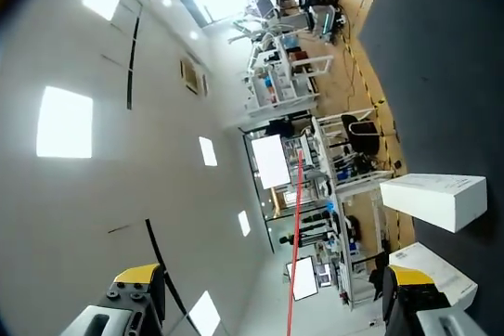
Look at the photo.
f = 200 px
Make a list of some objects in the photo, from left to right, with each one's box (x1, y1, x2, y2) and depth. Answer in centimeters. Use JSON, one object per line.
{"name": "computer monitor", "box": [252, 135, 291, 189], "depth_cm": 234.8}
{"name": "computer monitor", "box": [287, 257, 318, 301], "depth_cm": 242.2}
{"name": "white metal workbench", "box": [311, 117, 393, 310], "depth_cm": 196.6}
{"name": "black office chair", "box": [341, 114, 381, 156], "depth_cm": 127.9}

